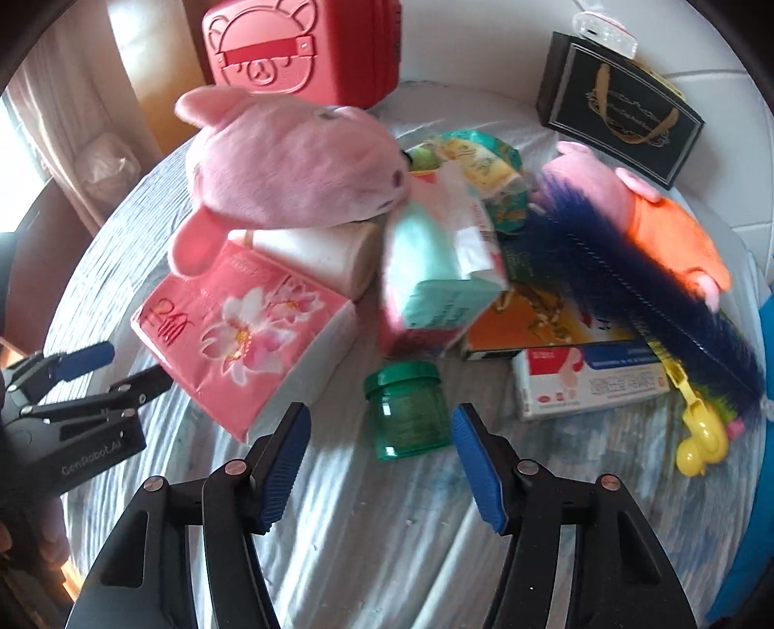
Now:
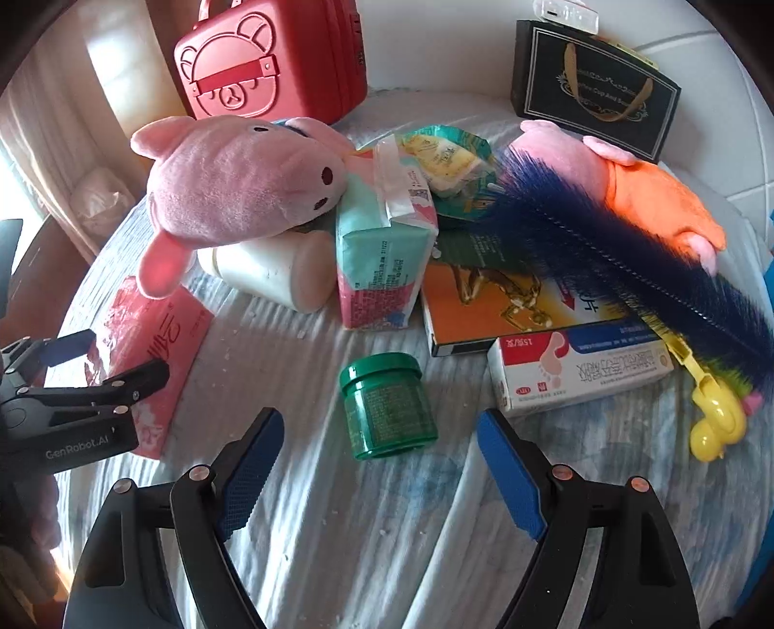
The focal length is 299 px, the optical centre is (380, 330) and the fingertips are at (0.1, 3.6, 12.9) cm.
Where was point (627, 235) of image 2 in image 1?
[645, 269]
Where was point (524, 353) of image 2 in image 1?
[546, 365]
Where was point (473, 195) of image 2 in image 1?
[507, 207]
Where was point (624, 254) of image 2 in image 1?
[641, 285]
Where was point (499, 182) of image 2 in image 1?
[538, 201]
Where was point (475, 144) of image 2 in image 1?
[508, 154]
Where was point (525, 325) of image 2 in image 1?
[548, 339]
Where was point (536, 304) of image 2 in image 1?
[559, 320]
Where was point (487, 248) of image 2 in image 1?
[518, 262]
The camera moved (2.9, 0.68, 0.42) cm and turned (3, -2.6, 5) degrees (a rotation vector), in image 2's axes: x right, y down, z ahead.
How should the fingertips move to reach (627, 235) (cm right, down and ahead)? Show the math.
Same point in image 1: (645, 269)
Lens distortion: too large to triangulate
Depth: about 12.6 cm
Right of the camera: about 14.7 cm
Down from the camera: about -5.6 cm
Offset = (right, down, depth) - fingertips = (14.7, -5.6, 12.6) - (0.1, 3.6, 12.9) = (14.6, -9.2, -0.3) cm
Between the fingers? no
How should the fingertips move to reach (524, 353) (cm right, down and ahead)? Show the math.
Same point in image 1: (546, 365)
Lens distortion: too large to triangulate
Depth: about 13.9 cm
Right of the camera: about 7.3 cm
Down from the camera: about 1.2 cm
Offset = (right, down, depth) - fingertips = (7.3, 1.2, 13.9) - (0.1, 3.6, 12.9) = (7.2, -2.4, 1.0) cm
Between the fingers? no
